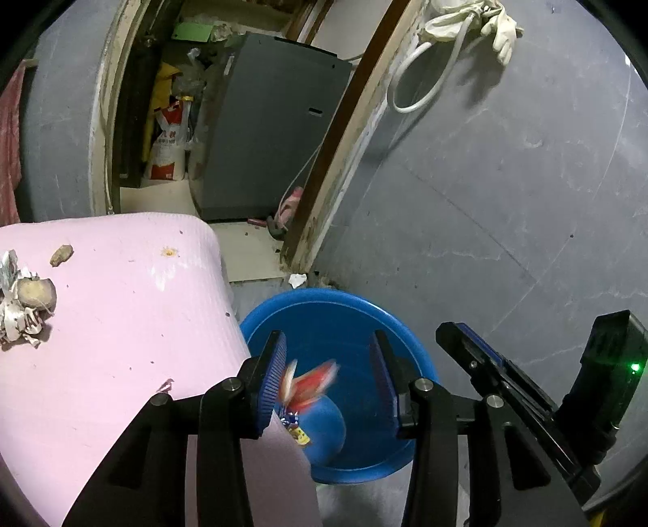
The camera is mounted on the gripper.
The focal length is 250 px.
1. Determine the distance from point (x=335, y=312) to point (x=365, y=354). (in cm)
9.6cm
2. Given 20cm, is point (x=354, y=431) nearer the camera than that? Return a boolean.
false
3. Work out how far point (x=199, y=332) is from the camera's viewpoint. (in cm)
14.7cm
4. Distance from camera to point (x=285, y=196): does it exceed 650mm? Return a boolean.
true
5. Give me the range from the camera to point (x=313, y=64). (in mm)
727mm
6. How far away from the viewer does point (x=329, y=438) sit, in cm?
43.0cm
